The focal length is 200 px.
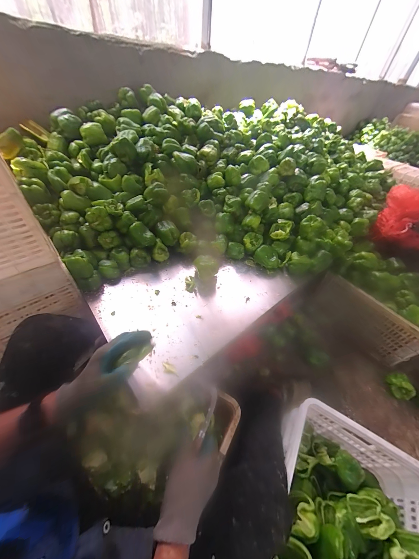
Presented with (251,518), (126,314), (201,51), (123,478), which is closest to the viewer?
(251,518)

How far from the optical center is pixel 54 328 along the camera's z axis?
20.73 inches

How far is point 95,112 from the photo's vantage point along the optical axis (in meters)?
0.869

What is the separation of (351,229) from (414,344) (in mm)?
608

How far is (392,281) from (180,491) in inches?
45.47

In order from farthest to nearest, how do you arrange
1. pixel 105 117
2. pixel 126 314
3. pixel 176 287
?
pixel 105 117, pixel 176 287, pixel 126 314

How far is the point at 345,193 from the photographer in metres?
1.137

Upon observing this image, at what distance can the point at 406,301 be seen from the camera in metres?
0.907

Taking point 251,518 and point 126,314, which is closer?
point 251,518

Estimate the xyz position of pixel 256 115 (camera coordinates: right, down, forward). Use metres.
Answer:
(0.308, -1.061, 1.282)

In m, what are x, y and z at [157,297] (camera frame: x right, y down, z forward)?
(-0.187, 0.065, 0.716)

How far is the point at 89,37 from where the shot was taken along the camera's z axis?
792 millimetres

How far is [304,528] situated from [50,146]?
1481mm

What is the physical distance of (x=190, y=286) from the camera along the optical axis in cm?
74.5

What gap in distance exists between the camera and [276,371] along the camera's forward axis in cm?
95.5

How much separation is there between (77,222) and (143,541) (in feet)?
2.820

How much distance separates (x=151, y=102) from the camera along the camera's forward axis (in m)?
0.939

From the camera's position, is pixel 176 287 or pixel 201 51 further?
pixel 201 51

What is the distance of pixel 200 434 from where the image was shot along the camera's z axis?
16.12 inches

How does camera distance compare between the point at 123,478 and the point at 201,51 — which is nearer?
the point at 123,478

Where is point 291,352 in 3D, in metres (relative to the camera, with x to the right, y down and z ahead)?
(0.403, 0.357, 0.960)

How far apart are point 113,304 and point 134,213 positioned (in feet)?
1.196

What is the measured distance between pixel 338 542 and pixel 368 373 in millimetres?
784
